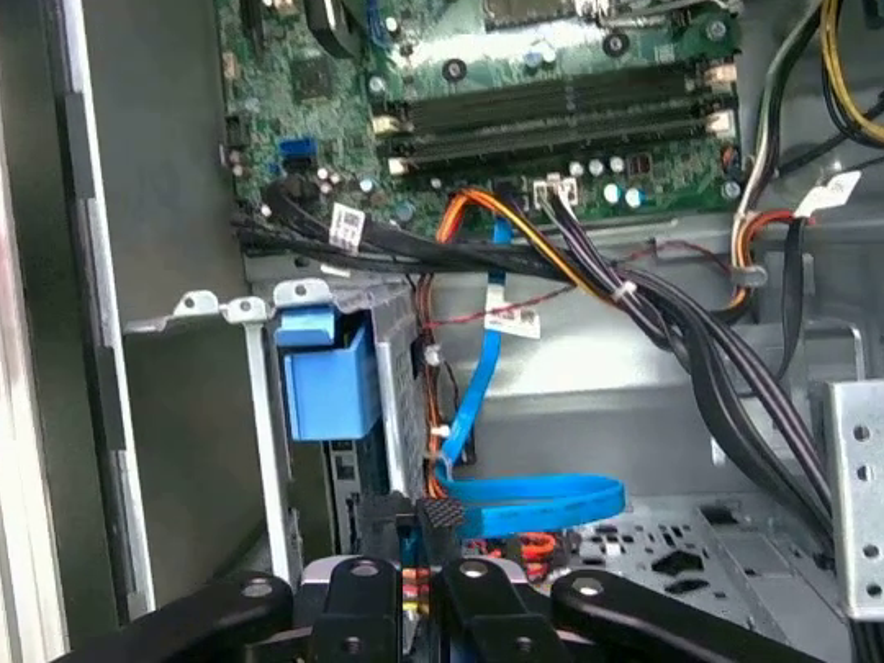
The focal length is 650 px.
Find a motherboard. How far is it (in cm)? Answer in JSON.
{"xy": [518, 36], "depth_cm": 30.9}
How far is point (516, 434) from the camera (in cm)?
33.7
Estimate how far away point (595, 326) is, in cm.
32.6
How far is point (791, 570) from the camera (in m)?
0.26
